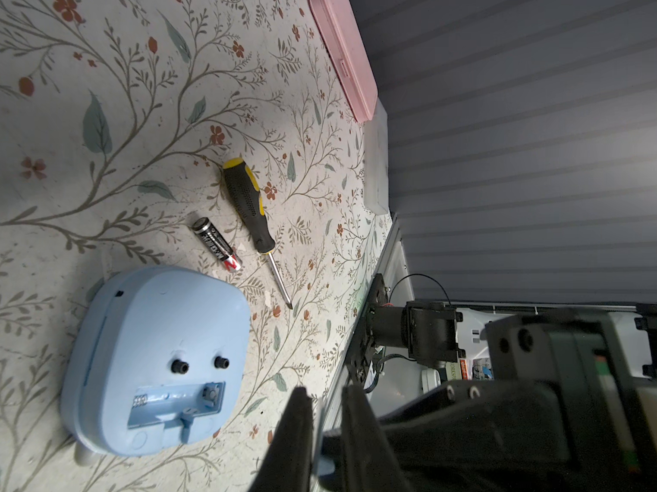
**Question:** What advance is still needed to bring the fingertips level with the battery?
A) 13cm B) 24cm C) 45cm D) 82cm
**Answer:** A) 13cm

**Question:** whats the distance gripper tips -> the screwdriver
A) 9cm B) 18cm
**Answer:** B) 18cm

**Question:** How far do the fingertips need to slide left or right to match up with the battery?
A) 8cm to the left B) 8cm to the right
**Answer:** A) 8cm to the left

